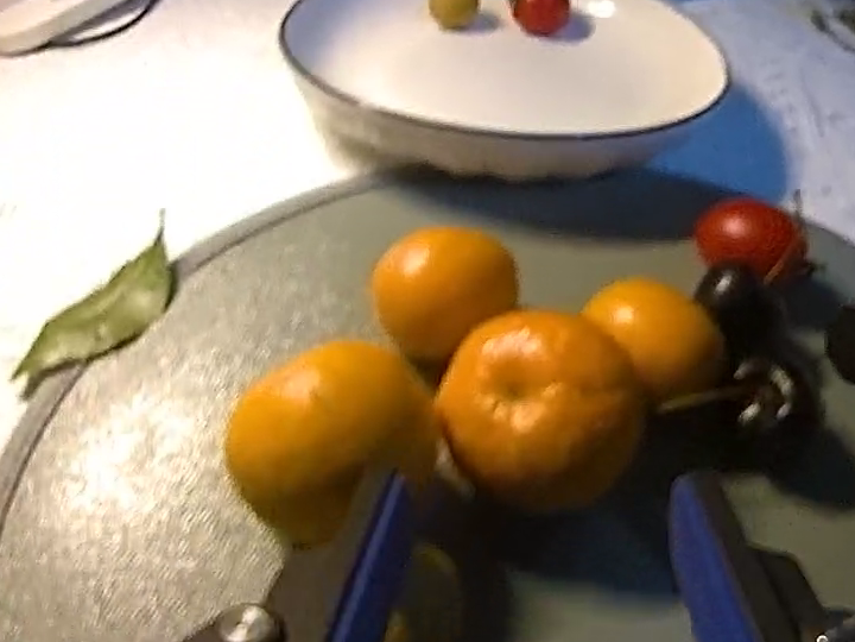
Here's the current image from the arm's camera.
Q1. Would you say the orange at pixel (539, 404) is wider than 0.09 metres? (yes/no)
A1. no

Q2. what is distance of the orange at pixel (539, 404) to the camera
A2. 0.141 metres from the camera.

